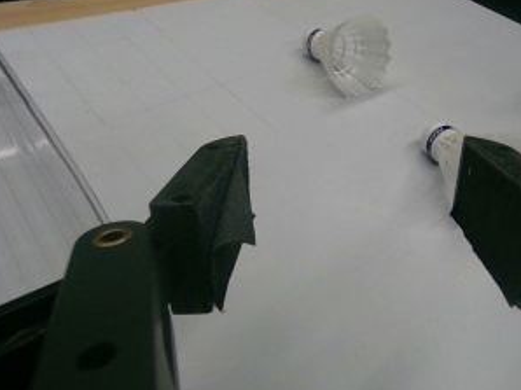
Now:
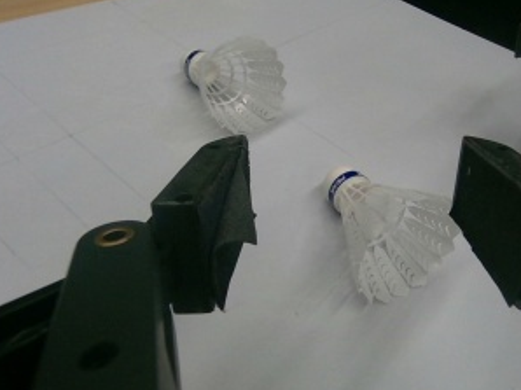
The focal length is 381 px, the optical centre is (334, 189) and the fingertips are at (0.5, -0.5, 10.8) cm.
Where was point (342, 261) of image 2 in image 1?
[436, 195]
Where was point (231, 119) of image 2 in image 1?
[343, 85]
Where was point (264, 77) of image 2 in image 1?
[372, 54]
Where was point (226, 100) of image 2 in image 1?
[337, 71]
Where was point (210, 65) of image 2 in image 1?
[329, 41]
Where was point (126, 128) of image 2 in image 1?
[261, 84]
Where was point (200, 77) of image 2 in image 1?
[320, 50]
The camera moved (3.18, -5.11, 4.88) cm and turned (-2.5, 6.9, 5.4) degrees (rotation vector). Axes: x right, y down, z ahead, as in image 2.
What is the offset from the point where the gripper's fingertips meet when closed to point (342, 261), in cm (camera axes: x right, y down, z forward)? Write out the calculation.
Match in image 1: (436, 195)
Lens distortion: small
With the camera's turn undone = (436, 195) rotated by (2.5, -6.9, -5.4) degrees = (388, 171)
Shift in y = 171 - 261 = -90 px
Pixels from centre = 171 - 189 = -18 px
Depth = (focal length * move down - pixels from centre * move ahead) / shift = (381 * (-5.11) - (-18) * 4.88) / (-90) = (-1946.91 - (-87.84)) / (-90) = -1859.07 / (-90) = 20.7 cm
Right of the camera = (x - centre x) * depth / focal length = (342 - 334) * 20.7 / 381 = 0.4 cm
Down from the camera = (y - centre y) * depth / focal length = (261 - 189) * 20.7 / 381 = 3.9 cm
Offset = (right, down, depth) - fingertips = (0.4, 3.9, 20.7) - (0.5, -0.5, 10.8) = (-0.1, 4.4, 9.9) cm
Would the fingertips close on that exact spot? no
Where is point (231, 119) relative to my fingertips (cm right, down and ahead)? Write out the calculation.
Match in image 1: (343, 85)
Lens distortion: small
With the camera's turn undone = (343, 85) rotated by (2.5, -6.9, -5.4) degrees = (286, 68)
Shift in x = 286 - 231 = 55 px
Pixels from centre = 286 - 334 = -48 px
Depth = (focal length * move right - pixels from centre * move ahead) / shift = (381 * 3.18 - (-48) * 4.88) / 55 = (1211.58 - (-234.24)) / 55 = 1445.82 / 55 = 26.3 cm
Right of the camera = (x - centre x) * depth / focal length = (231 - 334) * 26.3 / 381 = -7.1 cm
Down from the camera = (y - centre y) * depth / focal length = (119 - 189) * 26.3 / 381 = -4.8 cm
Offset = (right, down, depth) - fingertips = (-7.1, -4.8, 26.3) - (0.5, -0.5, 10.8) = (-7.6, -4.3, 15.5) cm
Would the fingertips close on that exact spot? no
